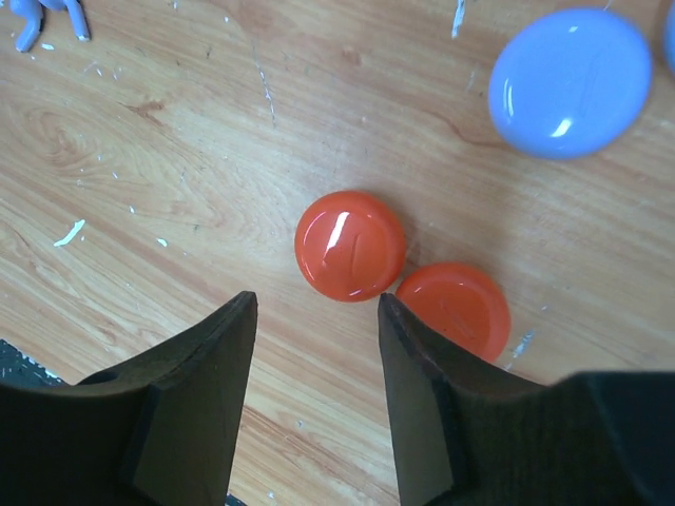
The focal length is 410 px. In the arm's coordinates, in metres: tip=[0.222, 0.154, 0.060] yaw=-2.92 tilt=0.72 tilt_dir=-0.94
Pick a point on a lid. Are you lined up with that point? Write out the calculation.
Lid: pixel (350, 241)
Spot straight below the gripper: (342, 281)
Error right in the picture ≈ 0.004 m
Error up in the picture ≈ 0.018 m
Picture right, in the arm's axes = (cos(yaw), sin(yaw)) = (cos(-2.92), sin(-2.92)) = (-0.976, -0.220)
Picture up, in the arm's axes = (-sin(yaw), cos(yaw)) = (0.220, -0.976)
Move = error right × picture right + error up × picture up = 0.004 × (-0.976, -0.220) + 0.018 × (0.220, -0.976) = (0.000, -0.018) m
Goal = tip + move = (0.222, 0.154) + (0.000, -0.018) = (0.222, 0.136) m
Distance to move = √(0.000² + (-0.018)²) = 0.018 m
Lined up (within 0.02 m)? 0.018 < 0.02, so yes
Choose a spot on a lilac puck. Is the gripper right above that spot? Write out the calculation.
Lilac puck: pixel (571, 81)
Spot straight below the gripper: (342, 281)
Error right in the picture ≈ 0.079 m
Error up in the picture ≈ 0.077 m
Picture right, in the arm's axes = (cos(yaw), sin(yaw)) = (cos(-2.92), sin(-2.92)) = (-0.976, -0.220)
Picture up, in the arm's axes = (-sin(yaw), cos(yaw)) = (0.220, -0.976)
Move = error right × picture right + error up × picture up = 0.079 × (-0.976, -0.220) + 0.077 × (0.220, -0.976) = (-0.060, -0.093) m
Goal = tip + move = (0.222, 0.154) + (-0.060, -0.093) = (0.162, 0.061) m
Distance to move = √((-0.060)² + (-0.093)²) = 0.111 m
Lined up (within 0.02 m)? 0.111 ≥ 0.02, so no
